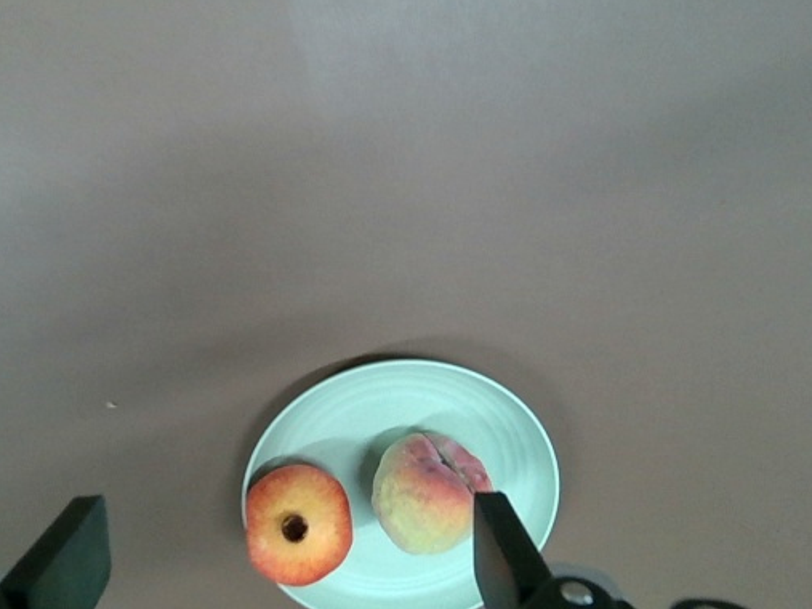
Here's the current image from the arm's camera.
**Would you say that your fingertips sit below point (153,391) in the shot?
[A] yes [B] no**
[A] yes

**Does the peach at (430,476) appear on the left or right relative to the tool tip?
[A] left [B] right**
[B] right

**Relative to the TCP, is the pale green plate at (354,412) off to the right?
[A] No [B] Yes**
[B] Yes

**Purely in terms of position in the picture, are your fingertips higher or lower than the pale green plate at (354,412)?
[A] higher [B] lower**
[B] lower

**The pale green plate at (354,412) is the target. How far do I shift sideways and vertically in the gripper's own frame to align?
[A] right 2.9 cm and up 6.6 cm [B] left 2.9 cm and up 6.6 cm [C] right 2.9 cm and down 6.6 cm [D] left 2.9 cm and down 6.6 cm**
[C] right 2.9 cm and down 6.6 cm

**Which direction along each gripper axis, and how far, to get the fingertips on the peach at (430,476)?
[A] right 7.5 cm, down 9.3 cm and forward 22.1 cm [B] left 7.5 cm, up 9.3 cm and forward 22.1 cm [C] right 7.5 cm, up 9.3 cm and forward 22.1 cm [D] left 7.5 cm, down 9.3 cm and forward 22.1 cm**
[A] right 7.5 cm, down 9.3 cm and forward 22.1 cm

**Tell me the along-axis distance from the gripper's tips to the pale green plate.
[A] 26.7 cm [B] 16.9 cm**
[A] 26.7 cm

